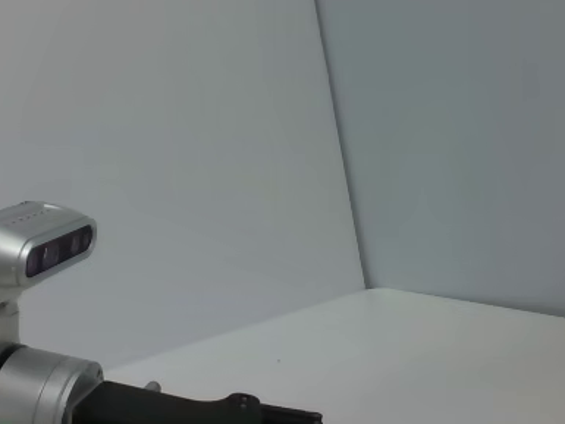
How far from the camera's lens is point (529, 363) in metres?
0.662

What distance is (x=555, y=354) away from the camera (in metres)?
0.673

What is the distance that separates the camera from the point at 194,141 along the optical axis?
0.890 metres

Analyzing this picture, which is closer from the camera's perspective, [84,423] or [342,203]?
[84,423]

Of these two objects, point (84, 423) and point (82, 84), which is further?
point (82, 84)

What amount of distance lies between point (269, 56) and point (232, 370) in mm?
336

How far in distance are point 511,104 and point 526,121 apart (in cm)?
1.9

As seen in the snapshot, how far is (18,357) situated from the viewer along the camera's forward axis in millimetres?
471

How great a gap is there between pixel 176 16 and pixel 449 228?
33.8cm

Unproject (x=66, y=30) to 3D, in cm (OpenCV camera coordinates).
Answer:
(-20.1, -17.0, 82.2)

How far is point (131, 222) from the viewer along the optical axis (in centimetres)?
86.3

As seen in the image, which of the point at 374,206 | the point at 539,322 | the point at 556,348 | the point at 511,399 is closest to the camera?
the point at 511,399

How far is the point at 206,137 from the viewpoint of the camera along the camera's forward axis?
896 millimetres

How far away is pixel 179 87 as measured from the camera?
0.879 meters

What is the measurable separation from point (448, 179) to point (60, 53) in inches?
15.04

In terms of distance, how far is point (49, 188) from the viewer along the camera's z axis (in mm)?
823

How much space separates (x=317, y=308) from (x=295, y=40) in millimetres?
287

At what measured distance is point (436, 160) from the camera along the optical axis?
2.789ft

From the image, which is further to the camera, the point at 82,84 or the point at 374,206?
the point at 374,206

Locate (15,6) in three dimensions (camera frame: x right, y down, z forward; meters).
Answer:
(-0.242, -0.186, 0.799)

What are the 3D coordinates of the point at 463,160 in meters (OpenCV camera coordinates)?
(0.166, -0.047, 0.818)

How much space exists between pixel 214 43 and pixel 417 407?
444 millimetres

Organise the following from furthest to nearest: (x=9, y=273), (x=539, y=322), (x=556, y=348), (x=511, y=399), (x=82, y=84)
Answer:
(x=82, y=84) → (x=539, y=322) → (x=556, y=348) → (x=511, y=399) → (x=9, y=273)
